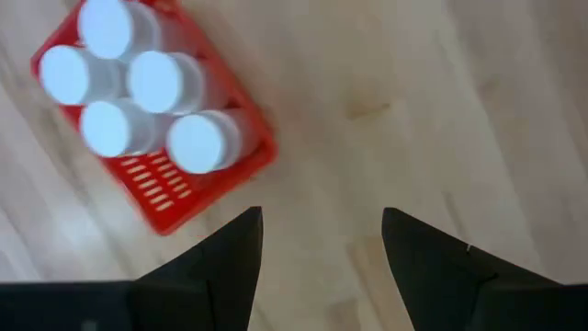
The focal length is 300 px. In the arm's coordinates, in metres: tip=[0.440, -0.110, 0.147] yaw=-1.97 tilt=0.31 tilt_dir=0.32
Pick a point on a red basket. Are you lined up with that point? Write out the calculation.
Red basket: at (172, 193)
Where the gripper would land: (344, 172)
Offset right in the image ≈ -0.130 m
Offset up in the image ≈ -0.014 m
Image right, in the arm's axes = (cos(yaw), sin(yaw)) = (cos(-1.97), sin(-1.97)) = (-0.389, -0.921)
Image up, in the arm's axes = (-sin(yaw), cos(yaw)) = (0.921, -0.389)
Move = offset right · image right + offset up · image up = -0.130 · (-0.389, -0.921) + (-0.014) · (0.921, -0.389) = (0.038, 0.125) m
New position = tip + move = (0.440, -0.110) + (0.038, 0.125) = (0.478, 0.015) m
Distance to move = √(0.038² + 0.125²) = 0.131 m
Lined up (within 0.02 m)? 0.131 ≥ 0.02, so no
